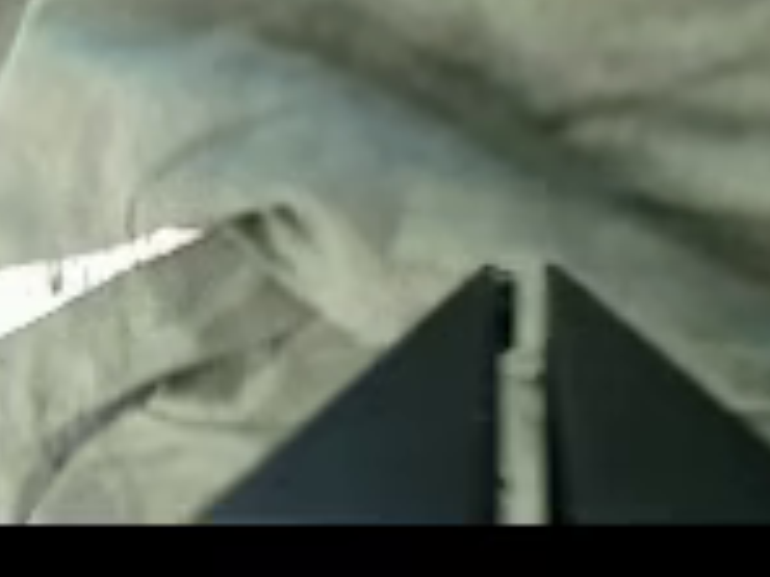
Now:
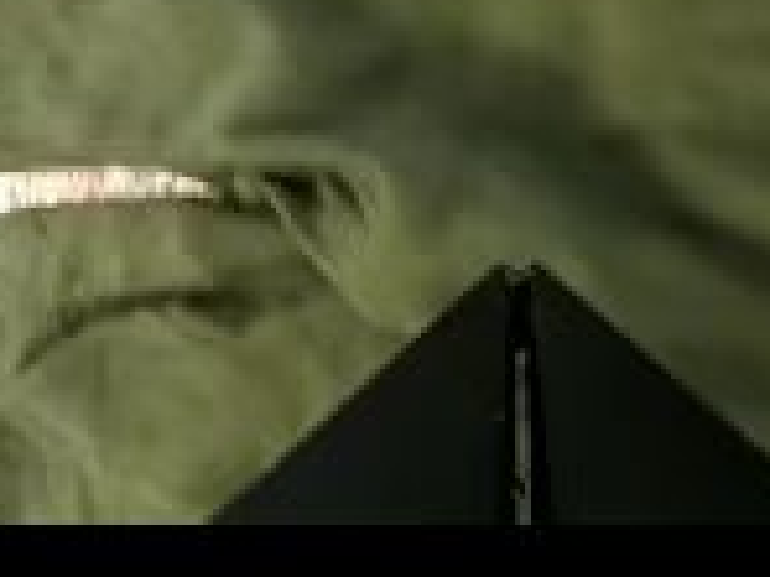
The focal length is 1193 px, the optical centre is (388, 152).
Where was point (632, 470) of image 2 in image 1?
on the gripper
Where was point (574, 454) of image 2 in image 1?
on the gripper
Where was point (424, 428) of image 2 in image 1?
on the gripper
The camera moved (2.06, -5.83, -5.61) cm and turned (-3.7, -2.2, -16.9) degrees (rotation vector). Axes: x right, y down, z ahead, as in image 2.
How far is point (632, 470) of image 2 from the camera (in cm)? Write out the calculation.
In image 1: it moves with the camera, so can't triangulate
Depth ≈ 10.5 cm
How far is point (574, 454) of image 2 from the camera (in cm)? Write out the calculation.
In image 1: it moves with the camera, so can't triangulate
Depth ≈ 12.6 cm
